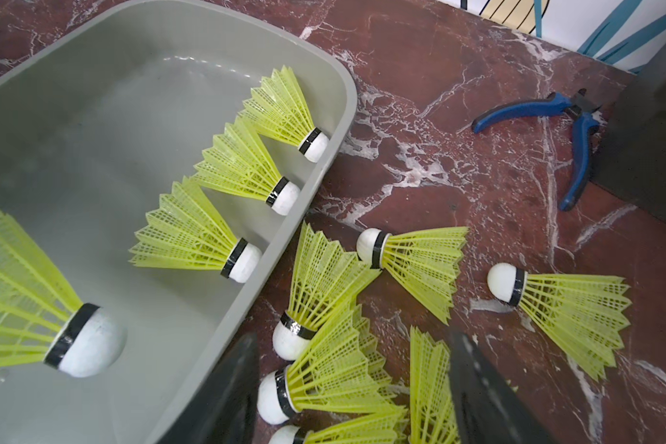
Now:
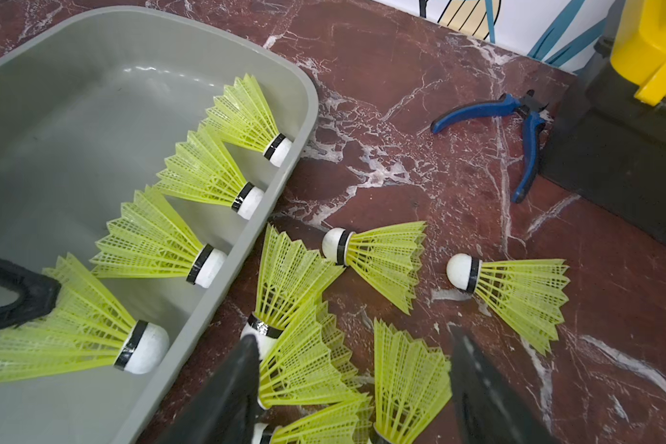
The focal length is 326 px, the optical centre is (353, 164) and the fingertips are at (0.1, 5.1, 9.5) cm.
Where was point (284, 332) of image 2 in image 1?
[318, 334]
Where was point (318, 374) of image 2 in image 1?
[354, 382]
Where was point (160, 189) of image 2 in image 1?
[197, 181]
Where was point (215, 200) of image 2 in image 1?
[250, 193]
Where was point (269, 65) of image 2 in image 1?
[306, 57]
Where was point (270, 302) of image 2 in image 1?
[303, 302]
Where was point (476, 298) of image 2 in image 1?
[519, 311]
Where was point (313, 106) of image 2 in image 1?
[352, 100]
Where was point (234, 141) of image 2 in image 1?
[270, 134]
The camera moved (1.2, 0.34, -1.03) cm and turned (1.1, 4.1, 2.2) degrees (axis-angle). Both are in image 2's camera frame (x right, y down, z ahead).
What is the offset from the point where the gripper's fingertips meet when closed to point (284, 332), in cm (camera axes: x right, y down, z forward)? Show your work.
In image 1: (318, 334)
Lens distortion: small
Corrected for the turn = (318, 334) rotated by (-1.1, -4.1, -2.2) degrees = (301, 345)
Shift in x = 301 - 284 = 17 px
Pixels from centre = 301 - 353 = -52 px
Depth = (focal length * move right - pixels from centre * move ahead) / shift = (326 * 1.2 - (-52) * (-1.03)) / 17 = (391.2 - 53.56) / 17 = 337.64 / 17 = 19.9 cm
Right of the camera ~ -4.2 cm
Down from the camera ~ 9.5 cm
Offset = (right, down, depth) - fingertips = (-4.2, 9.5, 19.9) - (0.1, 5.1, 9.5) = (-4.3, 4.4, 10.4) cm
Between the fingers? no
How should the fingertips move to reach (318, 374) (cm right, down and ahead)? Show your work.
In image 1: (354, 382)
Lens distortion: small
Corrected for the turn = (354, 382) rotated by (-1.1, -4.1, -2.2) degrees = (339, 392)
Shift in x = 339 - 318 = 21 px
Pixels from centre = 339 - 353 = -14 px
Depth = (focal length * move right - pixels from centre * move ahead) / shift = (326 * 1.2 - (-14) * (-1.03)) / 21 = (391.2 - 14.42) / 21 = 376.78 / 21 = 17.9 cm
Right of the camera ~ -1.9 cm
Down from the camera ~ 10.7 cm
Offset = (right, down, depth) - fingertips = (-1.9, 10.7, 17.9) - (0.1, 5.1, 9.5) = (-2.0, 5.6, 8.4) cm
Between the fingers? no
